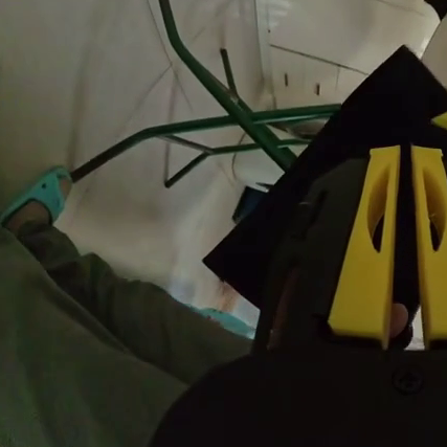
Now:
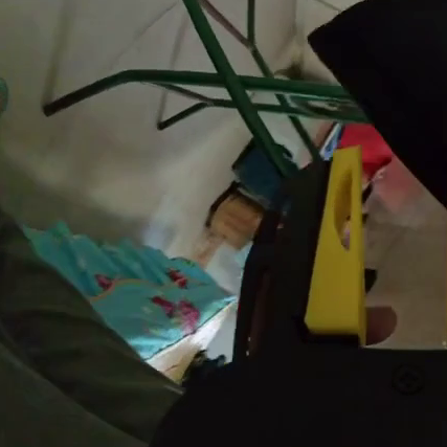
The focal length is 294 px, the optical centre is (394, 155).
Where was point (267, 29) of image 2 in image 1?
[242, 81]
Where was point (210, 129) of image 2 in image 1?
[208, 183]
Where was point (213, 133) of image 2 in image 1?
[211, 187]
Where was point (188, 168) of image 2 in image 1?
[196, 222]
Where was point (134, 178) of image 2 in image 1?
[151, 236]
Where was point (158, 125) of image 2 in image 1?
[165, 183]
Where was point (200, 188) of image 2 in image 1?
[208, 242]
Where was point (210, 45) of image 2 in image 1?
[220, 94]
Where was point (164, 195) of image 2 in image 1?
[179, 251]
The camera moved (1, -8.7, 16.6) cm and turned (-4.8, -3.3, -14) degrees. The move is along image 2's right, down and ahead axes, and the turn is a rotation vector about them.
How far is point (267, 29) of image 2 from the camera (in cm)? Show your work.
Match in image 1: (242, 81)
Lens distortion: too large to triangulate
Depth ≈ 128.3 cm
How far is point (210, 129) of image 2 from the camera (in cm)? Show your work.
Match in image 1: (208, 183)
Lens distortion: too large to triangulate
Depth ≈ 139.0 cm
